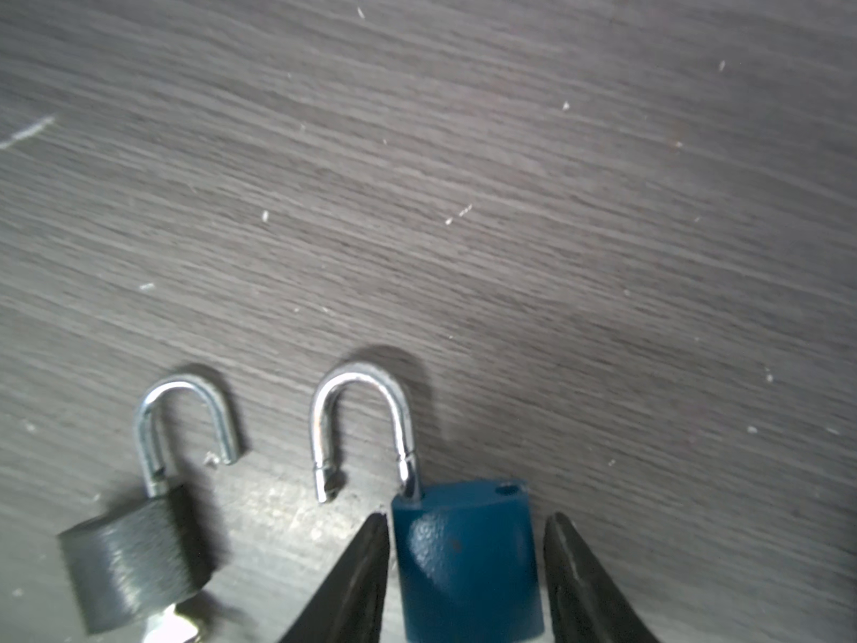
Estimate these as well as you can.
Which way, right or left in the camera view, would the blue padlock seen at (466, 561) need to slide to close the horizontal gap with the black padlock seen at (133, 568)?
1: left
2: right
1

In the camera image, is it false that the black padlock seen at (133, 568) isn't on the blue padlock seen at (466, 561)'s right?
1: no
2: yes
1

